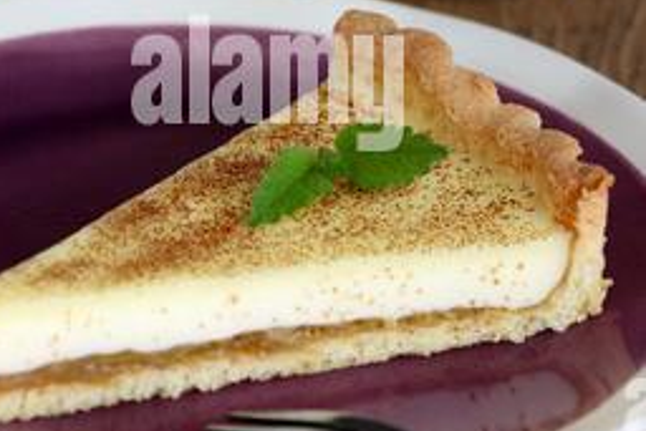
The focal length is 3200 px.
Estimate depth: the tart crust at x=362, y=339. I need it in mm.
573

